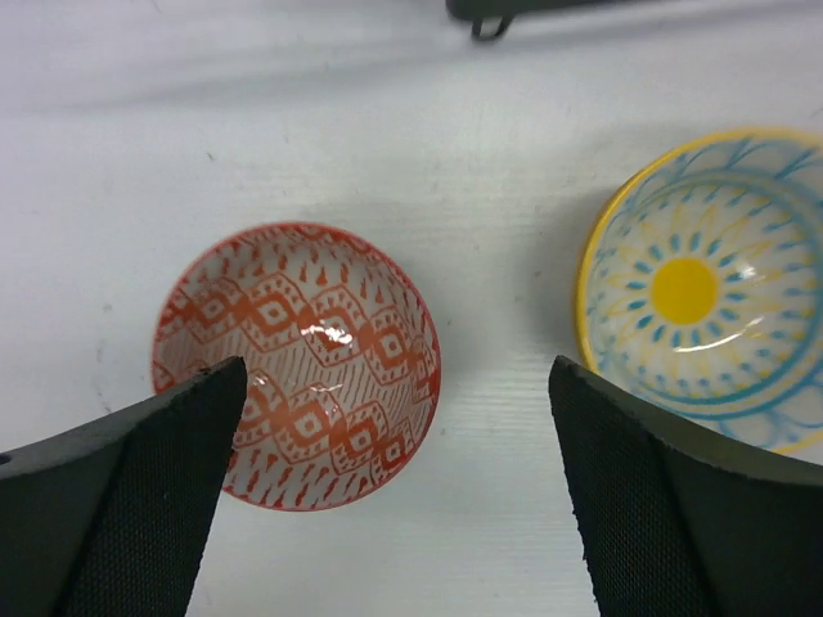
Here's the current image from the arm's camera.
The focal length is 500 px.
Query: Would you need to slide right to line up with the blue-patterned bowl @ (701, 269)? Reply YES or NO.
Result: YES
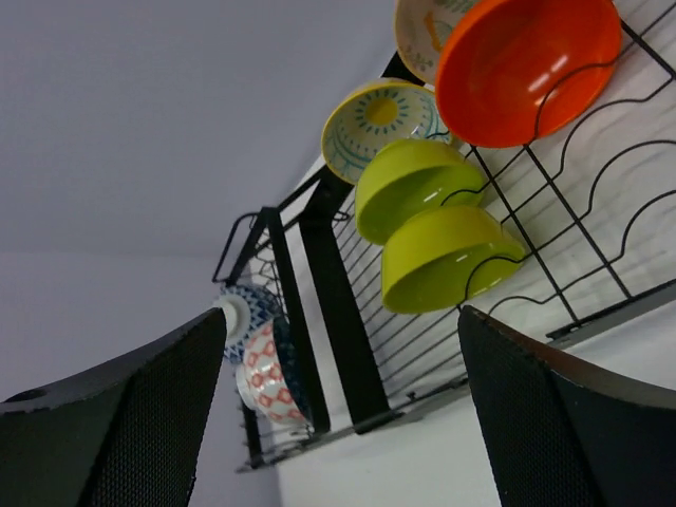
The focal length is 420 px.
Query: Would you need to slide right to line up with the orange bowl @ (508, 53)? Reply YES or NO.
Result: YES
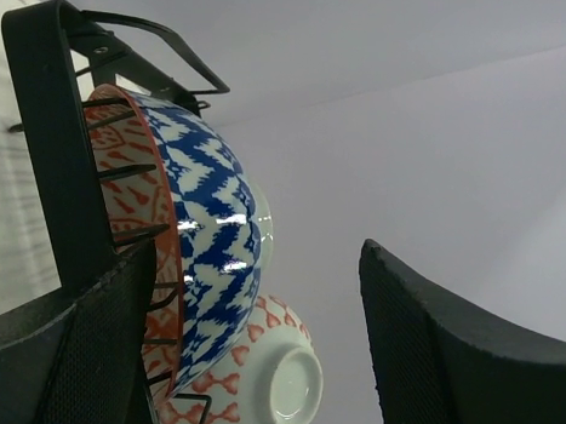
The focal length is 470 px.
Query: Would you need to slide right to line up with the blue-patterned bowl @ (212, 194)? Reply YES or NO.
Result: NO
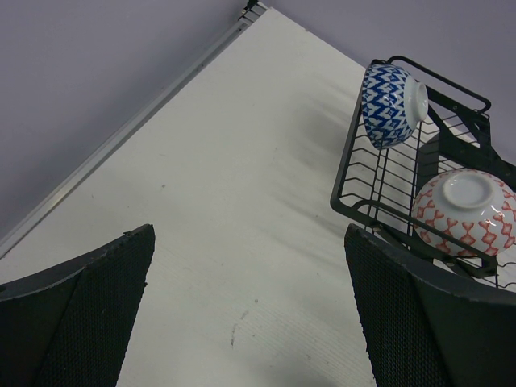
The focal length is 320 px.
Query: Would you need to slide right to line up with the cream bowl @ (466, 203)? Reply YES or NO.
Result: YES
